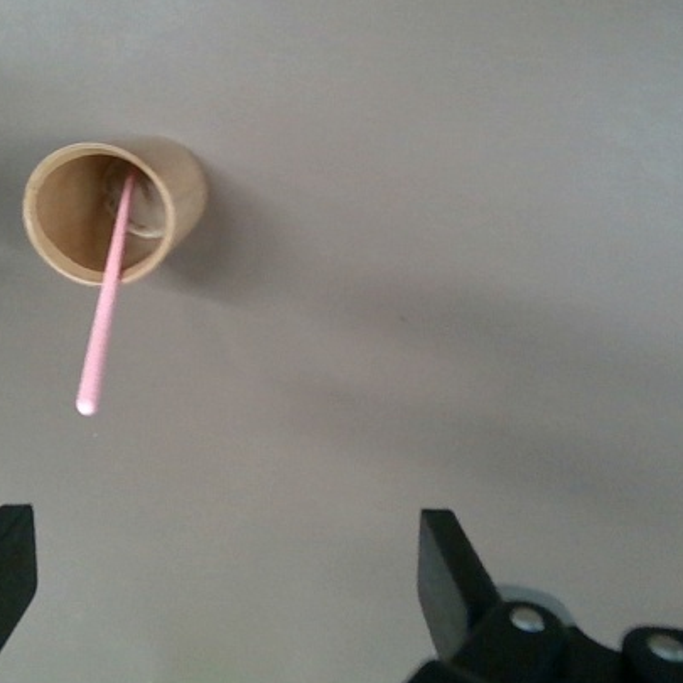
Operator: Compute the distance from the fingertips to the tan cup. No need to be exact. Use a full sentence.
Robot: Measured at the fingertips, my distance to the tan cup is 303 mm.
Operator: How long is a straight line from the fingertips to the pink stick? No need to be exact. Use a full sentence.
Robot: Distance from the claw tips to the pink stick is estimated at 151 mm.
